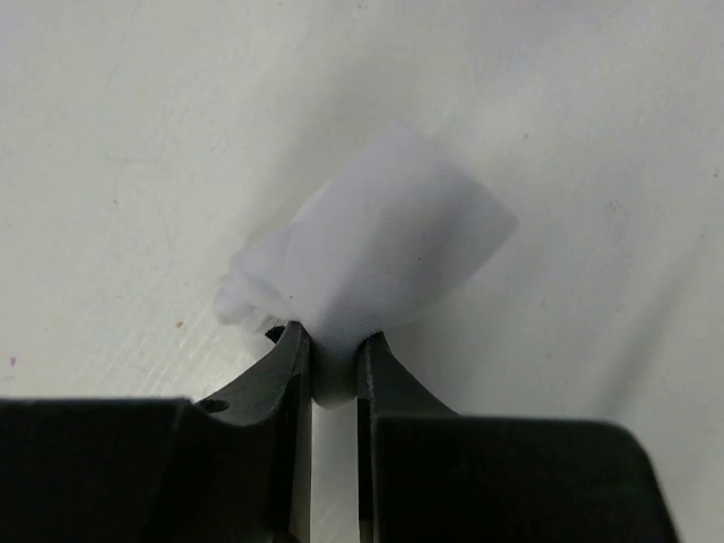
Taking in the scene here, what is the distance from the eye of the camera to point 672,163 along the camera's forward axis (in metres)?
0.170

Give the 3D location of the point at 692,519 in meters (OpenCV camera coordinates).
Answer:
(0.118, 0.087, 0.155)

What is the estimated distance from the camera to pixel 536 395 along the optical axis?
0.530ft

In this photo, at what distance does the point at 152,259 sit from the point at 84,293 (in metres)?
0.030

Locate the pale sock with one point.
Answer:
(379, 255)

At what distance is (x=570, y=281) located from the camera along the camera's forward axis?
0.544 feet

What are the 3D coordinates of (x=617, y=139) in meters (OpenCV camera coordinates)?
(0.100, -0.053, 0.172)

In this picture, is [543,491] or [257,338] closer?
[543,491]

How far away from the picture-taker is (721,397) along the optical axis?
0.159 m

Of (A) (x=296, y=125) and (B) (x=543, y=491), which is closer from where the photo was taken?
(B) (x=543, y=491)

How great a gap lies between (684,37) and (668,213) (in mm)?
73

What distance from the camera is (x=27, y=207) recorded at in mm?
176

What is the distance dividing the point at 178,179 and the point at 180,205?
0.011 m

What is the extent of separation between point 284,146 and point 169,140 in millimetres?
47

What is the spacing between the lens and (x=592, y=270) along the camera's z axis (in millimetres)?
166

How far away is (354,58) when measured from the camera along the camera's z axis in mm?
179

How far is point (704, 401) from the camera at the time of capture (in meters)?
0.159
